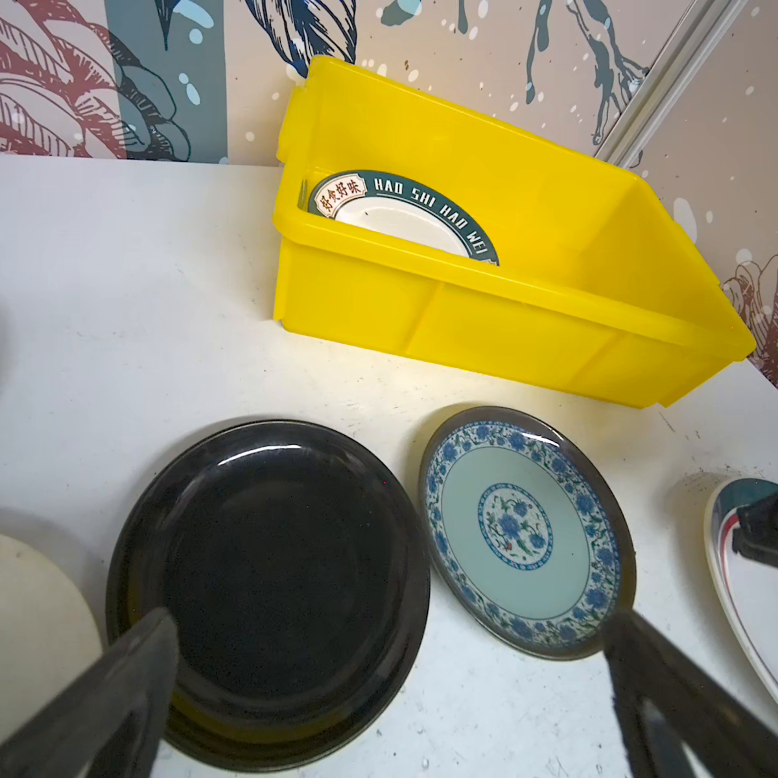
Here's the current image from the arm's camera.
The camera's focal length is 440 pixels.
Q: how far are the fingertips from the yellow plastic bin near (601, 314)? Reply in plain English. The fingertips are 26.7 cm from the yellow plastic bin.
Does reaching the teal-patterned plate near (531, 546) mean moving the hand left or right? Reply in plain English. The answer is right.
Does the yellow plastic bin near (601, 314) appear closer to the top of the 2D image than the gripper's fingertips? Yes.
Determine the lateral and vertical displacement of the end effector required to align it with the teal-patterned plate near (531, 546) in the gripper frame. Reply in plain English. To line the gripper up with the teal-patterned plate near (531, 546) in its own frame, it should move 9.4 cm right and 12.8 cm down.
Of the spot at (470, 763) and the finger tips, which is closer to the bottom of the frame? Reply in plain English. The spot at (470, 763) is closer to the bottom edge than the finger tips.
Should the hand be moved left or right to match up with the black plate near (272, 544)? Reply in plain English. Left, judging by the image.
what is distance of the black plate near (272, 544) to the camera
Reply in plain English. About 23.1 cm from the camera.
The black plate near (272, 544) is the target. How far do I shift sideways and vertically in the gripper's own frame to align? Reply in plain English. In gripper coordinates, pointing the fingers straight at the black plate near (272, 544) calls for a shift of 5.9 cm left and 8.8 cm down.
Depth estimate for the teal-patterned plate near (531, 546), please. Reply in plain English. Maybe 28.1 cm.
